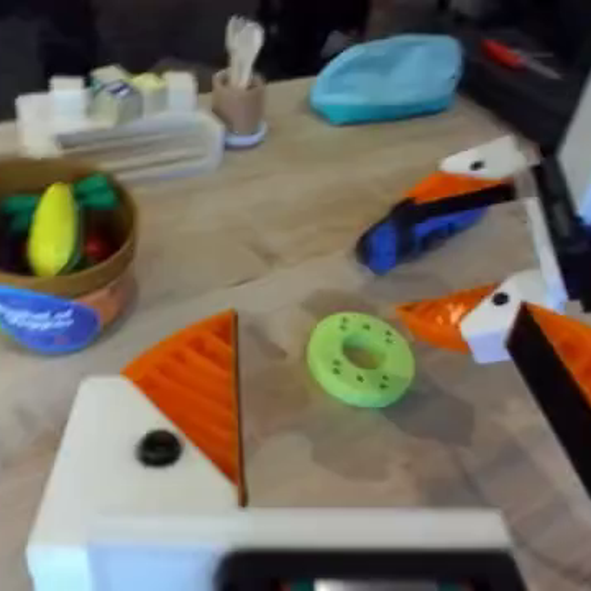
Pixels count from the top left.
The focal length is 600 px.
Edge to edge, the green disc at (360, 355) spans 85 millimetres.
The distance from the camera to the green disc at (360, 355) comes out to 510 millimetres.
